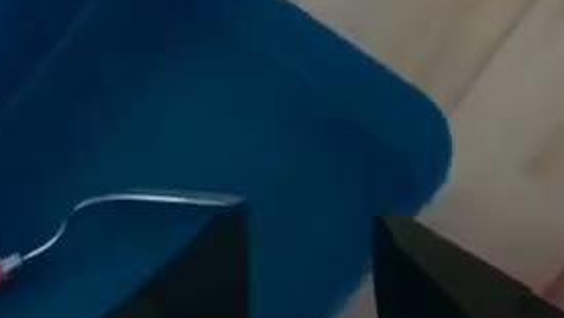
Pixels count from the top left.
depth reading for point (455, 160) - 241 millimetres.
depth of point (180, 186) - 265 millimetres.
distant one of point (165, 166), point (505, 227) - Point (165, 166).
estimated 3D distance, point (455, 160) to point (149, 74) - 130 millimetres.
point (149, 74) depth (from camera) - 278 millimetres.
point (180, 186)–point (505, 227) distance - 124 millimetres.
